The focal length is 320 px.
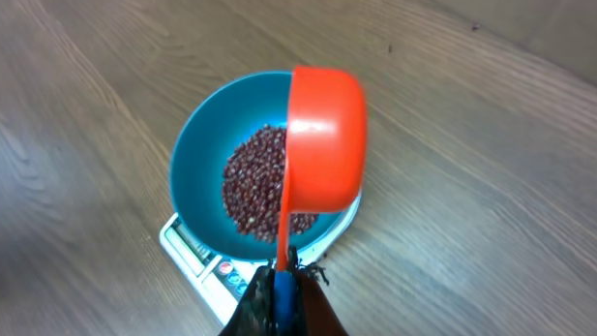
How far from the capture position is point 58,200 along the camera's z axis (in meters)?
0.423

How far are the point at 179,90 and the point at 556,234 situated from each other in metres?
0.461

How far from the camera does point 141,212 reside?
0.388 meters

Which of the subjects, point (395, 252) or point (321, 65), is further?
point (321, 65)

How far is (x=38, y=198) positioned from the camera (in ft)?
1.418

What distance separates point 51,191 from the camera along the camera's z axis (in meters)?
0.432

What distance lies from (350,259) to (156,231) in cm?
23.1

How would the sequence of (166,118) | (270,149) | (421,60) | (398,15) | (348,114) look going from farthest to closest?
(166,118) > (398,15) > (421,60) > (270,149) > (348,114)

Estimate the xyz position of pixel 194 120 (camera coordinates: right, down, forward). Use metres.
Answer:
(-0.097, -0.044, 0.291)

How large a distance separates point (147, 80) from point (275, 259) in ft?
1.187

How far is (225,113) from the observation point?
0.310 meters

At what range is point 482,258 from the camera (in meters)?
0.292

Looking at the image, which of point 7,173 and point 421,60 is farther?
point 7,173

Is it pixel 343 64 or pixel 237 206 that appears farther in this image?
pixel 343 64

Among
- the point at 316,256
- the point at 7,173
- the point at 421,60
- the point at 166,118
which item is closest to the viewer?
the point at 316,256

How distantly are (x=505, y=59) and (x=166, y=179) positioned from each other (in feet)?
1.384

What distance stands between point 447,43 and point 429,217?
21.1 centimetres

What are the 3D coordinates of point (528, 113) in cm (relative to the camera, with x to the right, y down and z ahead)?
(23.8, -5.6, 32.6)

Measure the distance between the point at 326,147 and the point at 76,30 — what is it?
62.3 cm

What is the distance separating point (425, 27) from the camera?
38.6 cm

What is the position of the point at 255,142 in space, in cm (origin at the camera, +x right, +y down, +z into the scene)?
(-4.5, -2.7, 33.3)

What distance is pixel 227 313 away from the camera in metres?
0.312

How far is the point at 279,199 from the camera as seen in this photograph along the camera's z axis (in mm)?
300
